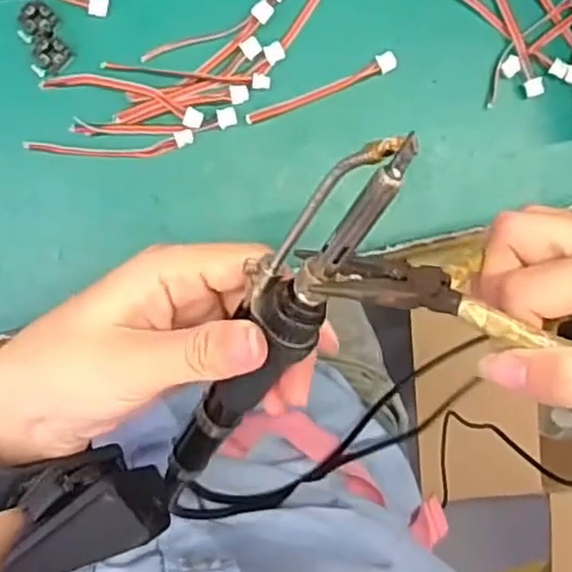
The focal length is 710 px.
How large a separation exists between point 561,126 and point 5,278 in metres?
0.281

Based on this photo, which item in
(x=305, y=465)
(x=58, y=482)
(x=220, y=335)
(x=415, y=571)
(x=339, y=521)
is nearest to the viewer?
(x=220, y=335)

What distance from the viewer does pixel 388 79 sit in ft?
1.117

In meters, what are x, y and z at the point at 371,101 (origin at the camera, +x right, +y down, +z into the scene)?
(0.041, -0.089, 0.341)

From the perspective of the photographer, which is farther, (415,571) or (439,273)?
(415,571)

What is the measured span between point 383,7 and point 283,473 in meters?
0.269

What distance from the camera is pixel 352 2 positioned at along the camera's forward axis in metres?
0.336

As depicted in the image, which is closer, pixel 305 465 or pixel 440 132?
pixel 440 132

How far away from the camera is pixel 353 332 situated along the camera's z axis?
55.6 cm

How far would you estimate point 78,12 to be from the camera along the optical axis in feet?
1.050

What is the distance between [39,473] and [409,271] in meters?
0.165

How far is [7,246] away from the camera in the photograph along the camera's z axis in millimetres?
330

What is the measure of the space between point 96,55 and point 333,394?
0.280 meters

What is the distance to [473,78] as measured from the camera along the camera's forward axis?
1.136ft

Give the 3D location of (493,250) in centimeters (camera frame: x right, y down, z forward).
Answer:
(7.7, -1.3, 26.2)

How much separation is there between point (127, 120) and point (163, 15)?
0.168 ft

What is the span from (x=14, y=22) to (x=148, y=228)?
0.351 ft

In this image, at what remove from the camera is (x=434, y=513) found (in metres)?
0.528

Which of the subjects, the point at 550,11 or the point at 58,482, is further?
the point at 550,11

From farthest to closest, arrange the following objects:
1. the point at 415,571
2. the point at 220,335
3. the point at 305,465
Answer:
the point at 305,465 > the point at 415,571 > the point at 220,335

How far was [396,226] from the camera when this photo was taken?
1.141 ft

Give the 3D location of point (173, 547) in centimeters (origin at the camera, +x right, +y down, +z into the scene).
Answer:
(-4.9, 11.4, 30.8)

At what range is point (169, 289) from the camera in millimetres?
253
